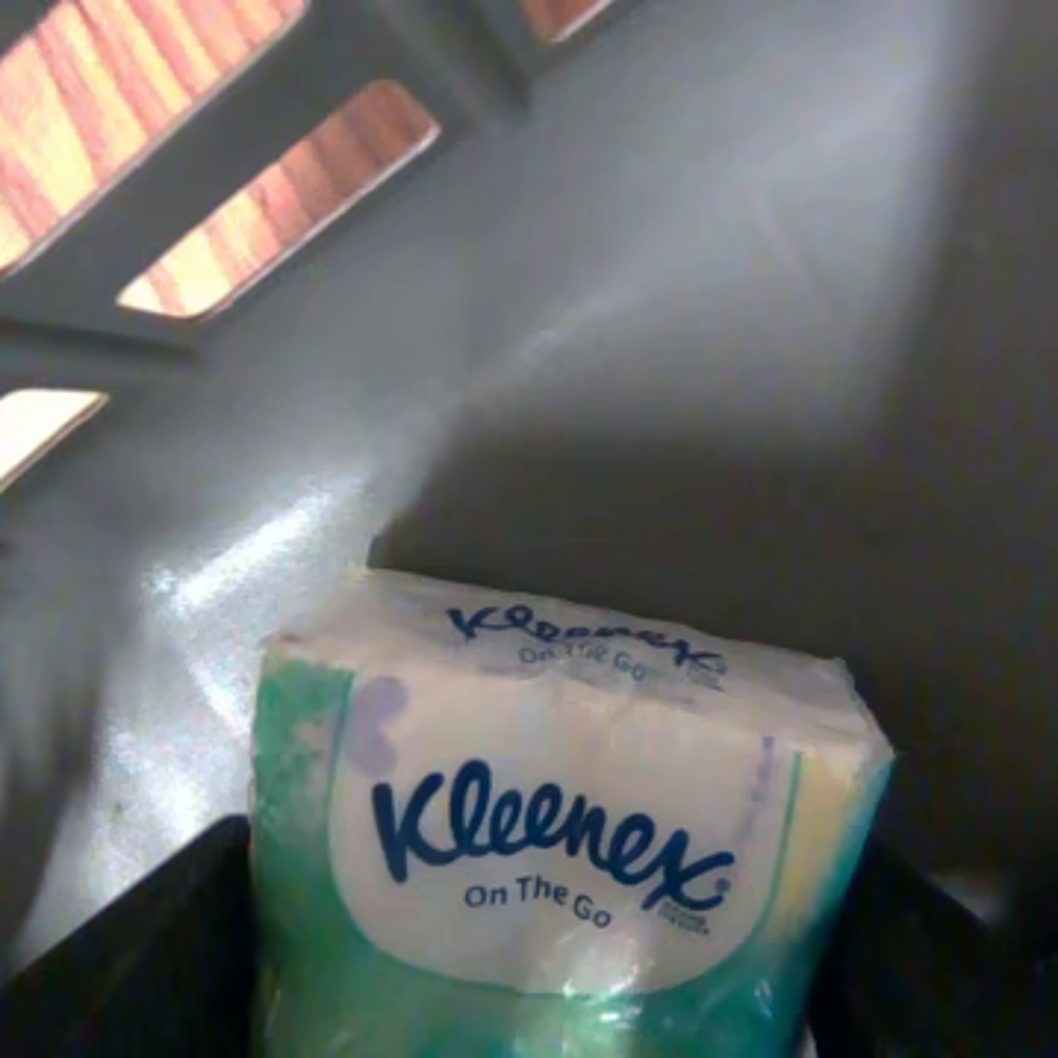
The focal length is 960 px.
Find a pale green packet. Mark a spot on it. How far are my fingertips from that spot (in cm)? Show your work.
Where the fingertips would meet: at (516, 870), depth ≈ 9.5 cm
Pale green packet: at (570, 782), depth ≈ 7.1 cm
Forward = object depth − fingertip depth = 7.1 − 9.5 = -2.4 cm
Right of the fingertips ≈ 0.4 cm
Down from the fingertips ≈ -1.5 cm
Distance = √(forward² + right² + down²) = √((-2.4)² + 0.4² + (-1.5)²) = 2.9 cm
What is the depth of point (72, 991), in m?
0.07
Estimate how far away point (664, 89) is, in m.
0.09
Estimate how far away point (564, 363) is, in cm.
9.8
